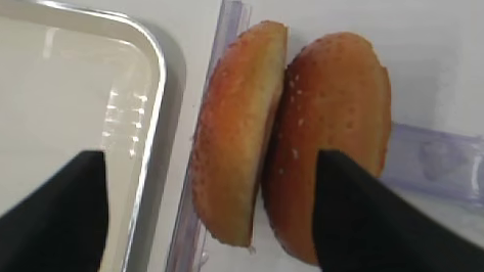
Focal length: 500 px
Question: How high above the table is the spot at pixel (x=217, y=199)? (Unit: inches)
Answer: 3.4 inches.

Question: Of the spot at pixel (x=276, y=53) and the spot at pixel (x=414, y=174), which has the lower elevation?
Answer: The spot at pixel (x=414, y=174).

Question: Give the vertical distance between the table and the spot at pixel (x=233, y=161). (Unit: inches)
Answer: 3.8 inches.

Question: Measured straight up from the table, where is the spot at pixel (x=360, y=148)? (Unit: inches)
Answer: 3.8 inches.

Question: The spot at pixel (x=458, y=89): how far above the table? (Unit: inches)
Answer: 0.0 inches.

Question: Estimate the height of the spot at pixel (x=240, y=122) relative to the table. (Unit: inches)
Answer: 3.8 inches.

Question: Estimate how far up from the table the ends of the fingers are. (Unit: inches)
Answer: 5.7 inches.

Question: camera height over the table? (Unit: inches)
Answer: 10.5 inches.

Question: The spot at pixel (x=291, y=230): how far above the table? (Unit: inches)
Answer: 3.1 inches.

